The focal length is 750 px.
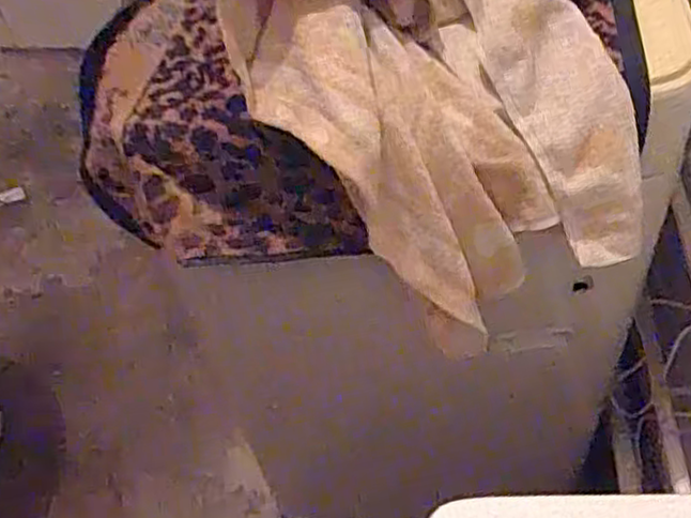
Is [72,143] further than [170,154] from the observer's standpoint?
Yes

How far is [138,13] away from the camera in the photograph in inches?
27.28

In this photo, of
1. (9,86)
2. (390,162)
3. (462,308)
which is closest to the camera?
(390,162)

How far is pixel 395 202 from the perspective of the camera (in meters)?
0.535

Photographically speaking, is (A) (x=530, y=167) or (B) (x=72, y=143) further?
(B) (x=72, y=143)

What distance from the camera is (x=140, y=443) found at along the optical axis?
1.391m

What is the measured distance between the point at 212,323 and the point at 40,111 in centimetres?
82.4

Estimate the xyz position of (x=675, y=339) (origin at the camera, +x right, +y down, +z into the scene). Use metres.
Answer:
(0.353, 0.086, 0.771)

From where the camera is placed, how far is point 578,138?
0.518m

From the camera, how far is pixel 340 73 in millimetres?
507

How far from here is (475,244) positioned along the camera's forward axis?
0.573 m

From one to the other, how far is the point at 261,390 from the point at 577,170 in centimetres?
94.1

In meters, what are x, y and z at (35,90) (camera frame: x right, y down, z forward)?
(-0.714, -0.403, 1.882)

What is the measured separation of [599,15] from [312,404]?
0.956m

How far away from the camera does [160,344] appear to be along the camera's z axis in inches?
57.15

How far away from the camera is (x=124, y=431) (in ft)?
4.646

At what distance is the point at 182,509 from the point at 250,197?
0.808 m

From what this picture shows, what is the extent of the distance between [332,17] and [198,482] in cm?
95.2

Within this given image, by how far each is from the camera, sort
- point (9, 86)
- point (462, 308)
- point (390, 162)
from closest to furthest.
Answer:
point (390, 162) → point (462, 308) → point (9, 86)

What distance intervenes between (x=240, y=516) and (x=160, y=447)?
0.695 ft

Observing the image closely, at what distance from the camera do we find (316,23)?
0.524 metres

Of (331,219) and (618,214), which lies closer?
(618,214)

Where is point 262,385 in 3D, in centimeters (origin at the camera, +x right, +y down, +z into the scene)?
(-13.6, 21.7, 137.2)
